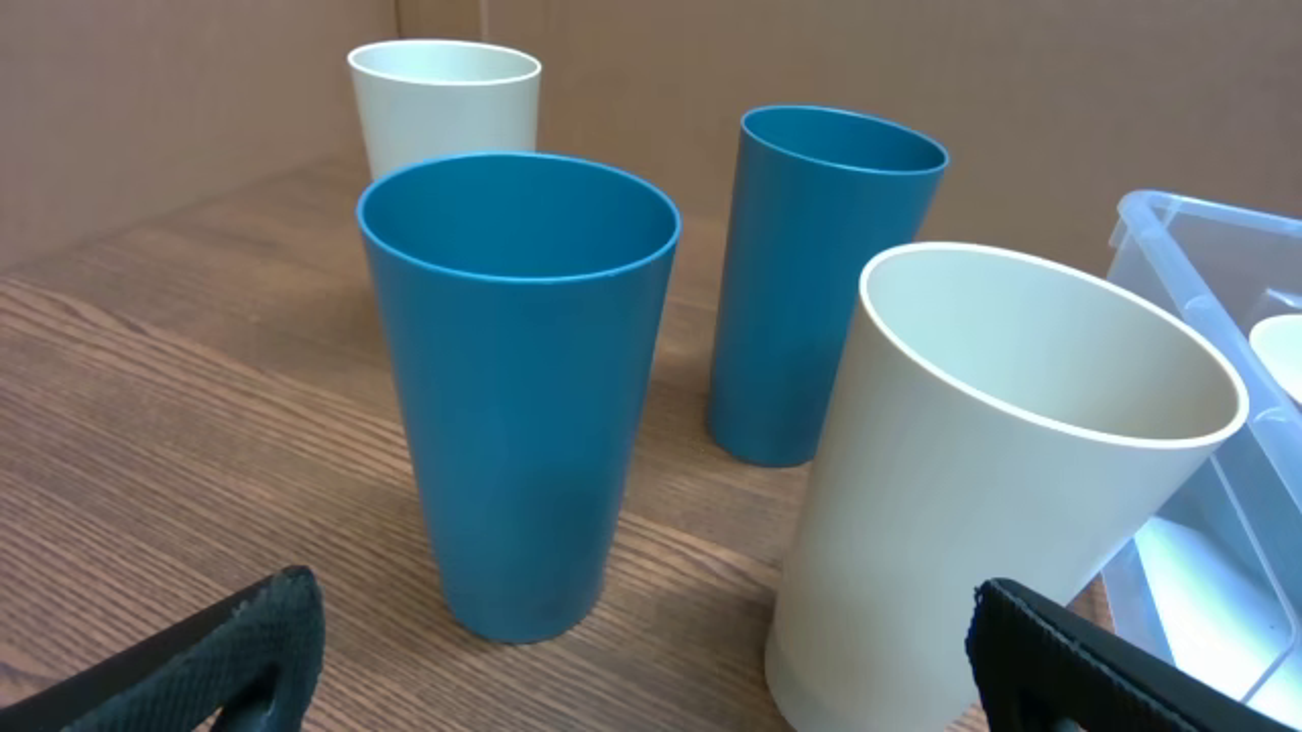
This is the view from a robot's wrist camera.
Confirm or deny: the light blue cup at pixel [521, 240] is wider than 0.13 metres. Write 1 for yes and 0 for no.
0

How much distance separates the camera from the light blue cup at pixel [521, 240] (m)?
0.236

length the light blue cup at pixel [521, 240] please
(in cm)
16.4

